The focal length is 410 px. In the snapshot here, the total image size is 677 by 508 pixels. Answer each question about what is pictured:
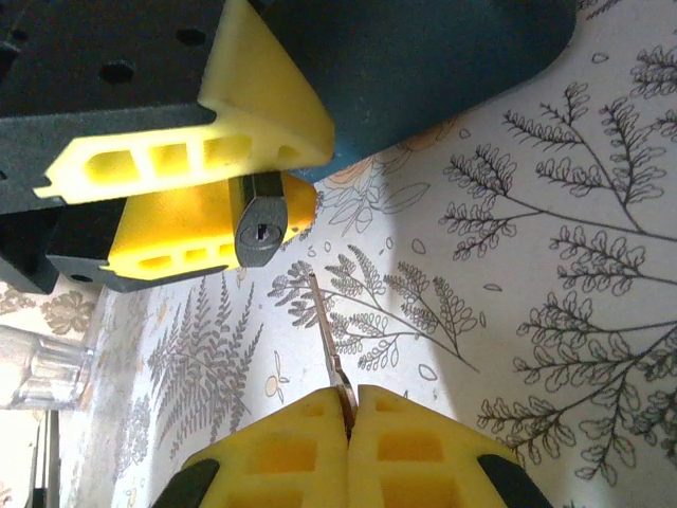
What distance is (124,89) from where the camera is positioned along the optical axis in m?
0.08

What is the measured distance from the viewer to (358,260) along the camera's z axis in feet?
0.47

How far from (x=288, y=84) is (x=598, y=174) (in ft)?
0.24

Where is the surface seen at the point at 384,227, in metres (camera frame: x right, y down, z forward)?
(0.014, -0.009, 0.139)

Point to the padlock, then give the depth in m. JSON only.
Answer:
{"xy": [259, 227], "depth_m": 0.110}

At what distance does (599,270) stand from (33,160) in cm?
11.2

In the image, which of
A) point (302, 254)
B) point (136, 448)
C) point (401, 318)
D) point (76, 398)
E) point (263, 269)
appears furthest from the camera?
point (76, 398)

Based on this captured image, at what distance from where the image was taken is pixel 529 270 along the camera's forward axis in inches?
3.70

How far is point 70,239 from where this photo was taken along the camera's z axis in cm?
11.1

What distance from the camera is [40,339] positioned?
1.421 feet

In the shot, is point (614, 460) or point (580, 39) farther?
point (580, 39)

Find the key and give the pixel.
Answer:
(330, 339)

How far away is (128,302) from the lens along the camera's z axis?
40.7 centimetres

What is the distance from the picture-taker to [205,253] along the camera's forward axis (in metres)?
0.13

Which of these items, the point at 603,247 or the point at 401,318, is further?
the point at 401,318

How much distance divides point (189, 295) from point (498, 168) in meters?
0.22

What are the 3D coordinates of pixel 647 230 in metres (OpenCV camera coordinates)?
(0.058, -0.004, 0.078)

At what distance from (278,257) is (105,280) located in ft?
0.26

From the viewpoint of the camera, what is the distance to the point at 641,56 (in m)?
0.09
